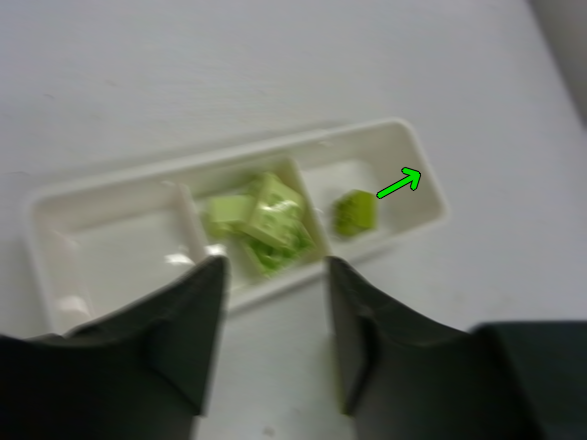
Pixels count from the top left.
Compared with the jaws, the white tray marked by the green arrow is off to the right.
